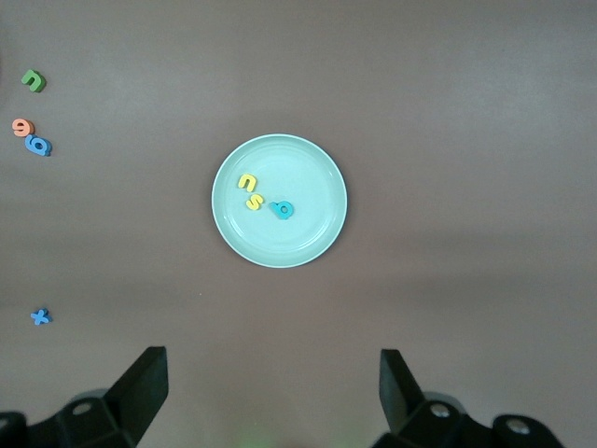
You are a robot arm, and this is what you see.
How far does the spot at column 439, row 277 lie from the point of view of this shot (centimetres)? 58 centimetres.
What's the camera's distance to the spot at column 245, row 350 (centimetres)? 61 centimetres.
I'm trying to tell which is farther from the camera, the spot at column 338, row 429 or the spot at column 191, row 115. The spot at column 338, row 429.
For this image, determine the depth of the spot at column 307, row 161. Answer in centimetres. 53 centimetres.
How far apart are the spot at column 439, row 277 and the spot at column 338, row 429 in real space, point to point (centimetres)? 33 centimetres.
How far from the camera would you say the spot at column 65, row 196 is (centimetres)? 56 centimetres.
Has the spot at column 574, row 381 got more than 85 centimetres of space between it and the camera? Nope.
